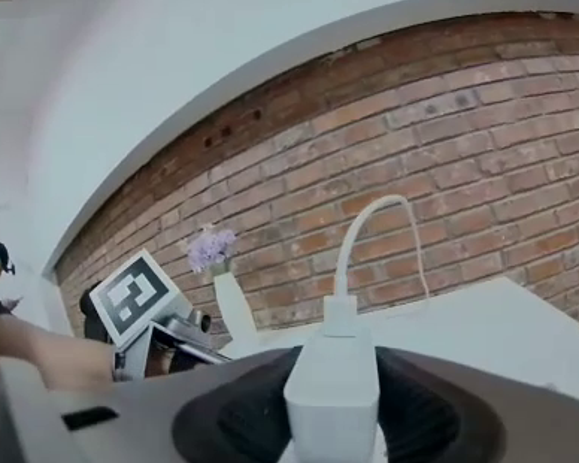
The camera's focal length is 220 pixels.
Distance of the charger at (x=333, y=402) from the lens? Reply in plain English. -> It's 7 centimeters away.
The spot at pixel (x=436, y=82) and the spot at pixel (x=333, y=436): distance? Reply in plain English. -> 68 centimeters or so.
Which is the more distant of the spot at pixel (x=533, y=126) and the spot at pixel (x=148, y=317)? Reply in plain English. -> the spot at pixel (x=533, y=126)
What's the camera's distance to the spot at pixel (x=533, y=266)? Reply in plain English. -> Close to 36 centimeters.
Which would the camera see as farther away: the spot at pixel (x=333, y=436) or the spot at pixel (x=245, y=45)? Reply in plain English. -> The spot at pixel (x=245, y=45).
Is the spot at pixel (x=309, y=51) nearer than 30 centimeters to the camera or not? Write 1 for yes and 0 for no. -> 0
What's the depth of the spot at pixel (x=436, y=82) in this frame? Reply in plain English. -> Somewhere near 43 centimeters.
